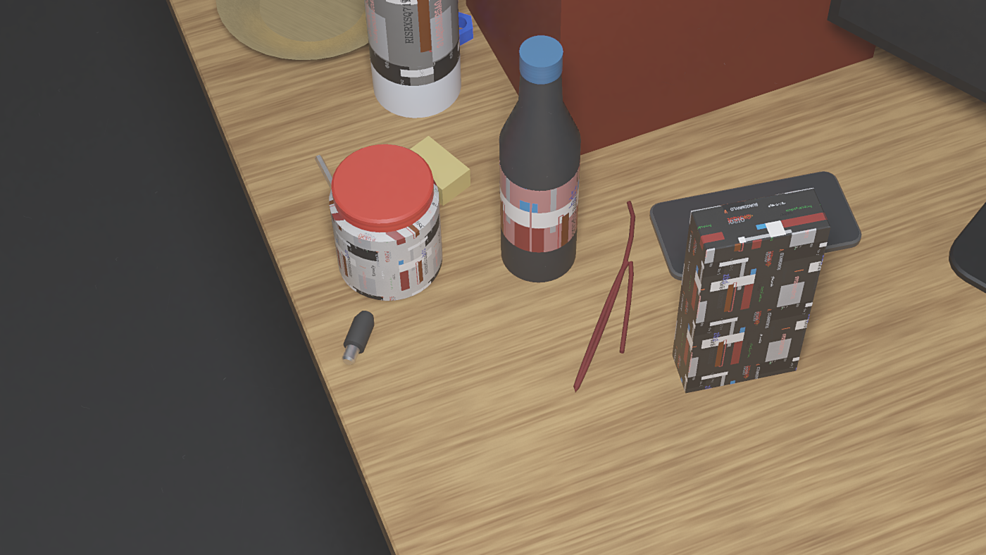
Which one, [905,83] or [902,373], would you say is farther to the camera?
[905,83]

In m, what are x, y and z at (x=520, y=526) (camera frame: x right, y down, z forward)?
(0.020, 0.178, 1.217)

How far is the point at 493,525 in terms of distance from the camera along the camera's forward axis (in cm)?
121.7

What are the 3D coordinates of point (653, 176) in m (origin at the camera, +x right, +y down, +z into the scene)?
(0.132, -0.083, 1.404)

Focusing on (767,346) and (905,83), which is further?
(905,83)

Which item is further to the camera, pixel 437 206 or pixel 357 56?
pixel 357 56

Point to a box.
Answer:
(748, 288)

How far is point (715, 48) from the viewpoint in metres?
1.381

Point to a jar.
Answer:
(386,222)

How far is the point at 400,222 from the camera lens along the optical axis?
49.45 inches

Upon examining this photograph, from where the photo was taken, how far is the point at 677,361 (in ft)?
4.221

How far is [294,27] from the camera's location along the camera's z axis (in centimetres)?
150.4

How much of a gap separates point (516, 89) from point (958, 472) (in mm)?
491

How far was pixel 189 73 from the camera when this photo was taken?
2392 millimetres

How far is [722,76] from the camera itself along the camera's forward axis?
1.413 m

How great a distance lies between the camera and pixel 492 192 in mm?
1396

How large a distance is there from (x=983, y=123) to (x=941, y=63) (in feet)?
0.470

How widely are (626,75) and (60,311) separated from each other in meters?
1.049

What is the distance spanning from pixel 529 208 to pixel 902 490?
0.340 meters
